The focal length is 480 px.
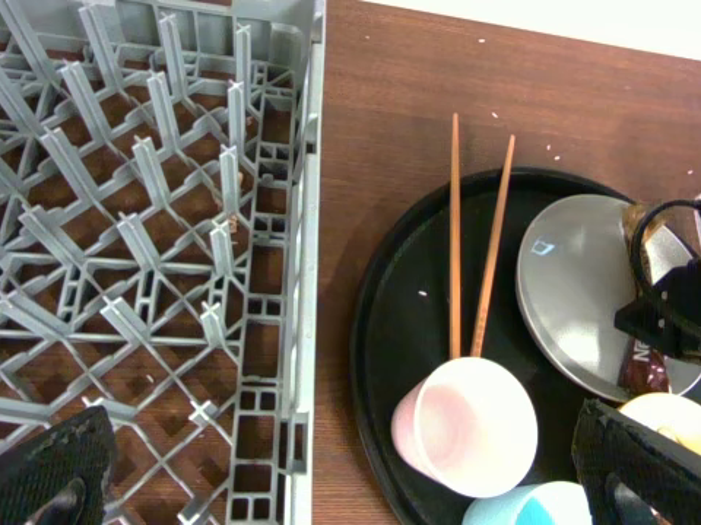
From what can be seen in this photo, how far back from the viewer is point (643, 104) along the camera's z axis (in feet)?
1.75

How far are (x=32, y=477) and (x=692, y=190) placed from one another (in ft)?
1.98

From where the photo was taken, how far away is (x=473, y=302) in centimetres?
39.9

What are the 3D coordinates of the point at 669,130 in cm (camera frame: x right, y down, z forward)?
(35.6, -14.8, 52.6)

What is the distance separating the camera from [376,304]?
37.9 centimetres

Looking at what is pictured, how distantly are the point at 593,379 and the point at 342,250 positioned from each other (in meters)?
0.23

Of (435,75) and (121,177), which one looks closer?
(121,177)

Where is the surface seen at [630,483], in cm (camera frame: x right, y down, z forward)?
(4.6, 3.7, 7.8)

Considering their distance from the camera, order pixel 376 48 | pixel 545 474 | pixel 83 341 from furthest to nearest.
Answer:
pixel 376 48
pixel 545 474
pixel 83 341

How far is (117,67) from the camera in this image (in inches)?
15.34

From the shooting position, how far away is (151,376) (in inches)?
12.82

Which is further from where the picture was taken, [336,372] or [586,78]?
[586,78]

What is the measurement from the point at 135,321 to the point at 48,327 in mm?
58

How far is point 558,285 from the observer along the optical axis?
1.368ft

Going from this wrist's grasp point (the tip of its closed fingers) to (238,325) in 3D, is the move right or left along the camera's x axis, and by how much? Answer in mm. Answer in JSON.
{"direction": "left", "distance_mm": 79}

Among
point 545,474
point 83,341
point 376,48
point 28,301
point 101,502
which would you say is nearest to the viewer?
point 101,502

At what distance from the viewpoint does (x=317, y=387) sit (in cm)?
35.1

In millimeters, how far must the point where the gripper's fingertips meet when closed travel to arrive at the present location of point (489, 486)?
208

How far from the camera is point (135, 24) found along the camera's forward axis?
402 millimetres

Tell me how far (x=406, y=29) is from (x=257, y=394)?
404 millimetres

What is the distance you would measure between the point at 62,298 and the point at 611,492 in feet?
1.12

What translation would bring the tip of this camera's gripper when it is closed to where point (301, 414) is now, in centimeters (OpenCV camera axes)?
(-2.5, 4.7, 15.5)

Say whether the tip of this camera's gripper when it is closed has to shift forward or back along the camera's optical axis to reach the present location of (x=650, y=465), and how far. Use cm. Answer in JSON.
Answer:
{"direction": "back", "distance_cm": 2.3}

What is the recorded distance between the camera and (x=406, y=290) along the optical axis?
0.39 m

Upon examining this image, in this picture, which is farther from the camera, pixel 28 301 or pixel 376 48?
pixel 376 48

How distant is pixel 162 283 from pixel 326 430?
0.16 meters

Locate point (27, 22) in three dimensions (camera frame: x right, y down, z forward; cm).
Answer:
(-23.8, -17.7, 34.5)
